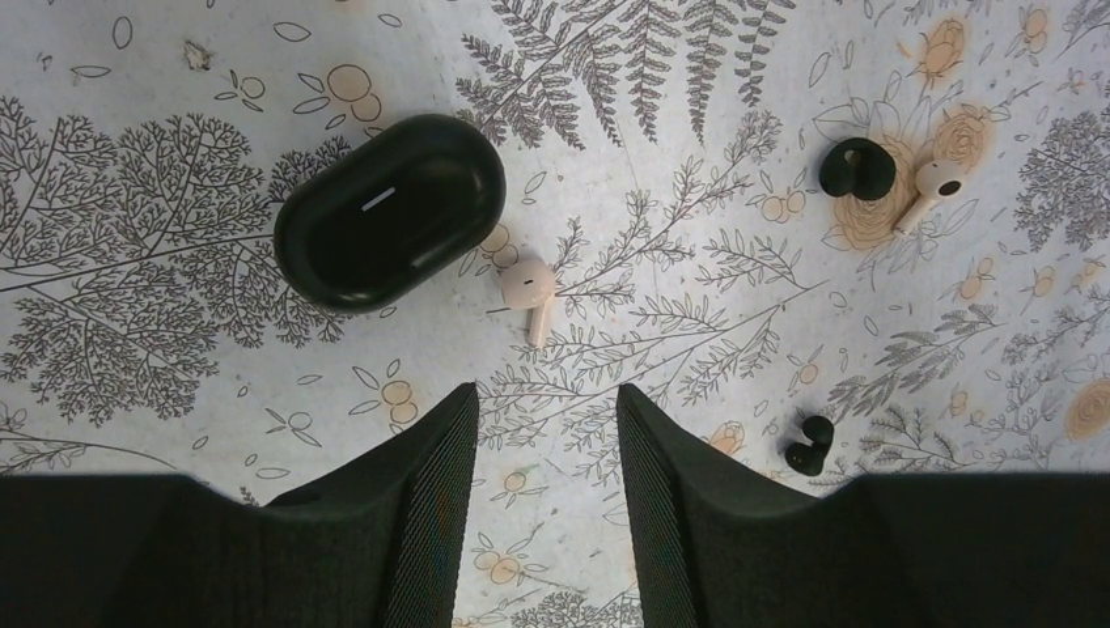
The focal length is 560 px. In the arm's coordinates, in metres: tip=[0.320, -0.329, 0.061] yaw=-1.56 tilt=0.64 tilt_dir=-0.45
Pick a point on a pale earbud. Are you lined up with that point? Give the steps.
Pale earbud: pixel (525, 278)
Spot straight below the gripper: (506, 333)
Offset right in the picture ≈ 0.003 m
Offset up in the picture ≈ 0.022 m
Picture right, in the arm's axes = (cos(yaw), sin(yaw)) = (cos(-1.56), sin(-1.56)) = (0.011, -1.000)
Picture up, in the arm's axes = (-sin(yaw), cos(yaw)) = (1.000, 0.011)
Move = offset right × picture right + offset up × picture up = 0.003 × (0.011, -1.000) + 0.022 × (1.000, 0.011) = (0.022, -0.003) m
New position = tip + move = (0.320, -0.329) + (0.022, -0.003) = (0.342, -0.332) m
Distance to move = √(0.022² + (-0.003)²) = 0.022 m
Lined up (within 0.02 m)? 0.022 ≥ 0.02, so no
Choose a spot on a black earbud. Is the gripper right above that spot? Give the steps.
Black earbud: pixel (803, 454)
Spot straight below the gripper: (506, 333)
Offset right in the picture ≈ 0.128 m
Offset up in the picture ≈ -0.066 m
Picture right, in the arm's axes = (cos(yaw), sin(yaw)) = (cos(-1.56), sin(-1.56)) = (0.011, -1.000)
Picture up, in the arm's axes = (-sin(yaw), cos(yaw)) = (1.000, 0.011)
Move = offset right × picture right + offset up × picture up = 0.128 × (0.011, -1.000) + (-0.066) × (1.000, 0.011) = (-0.065, -0.129) m
New position = tip + move = (0.320, -0.329) + (-0.065, -0.129) = (0.255, -0.458) m
Distance to move = √((-0.065)² + (-0.129)²) = 0.144 m
Lined up (within 0.02 m)? 0.144 ≥ 0.02, so no
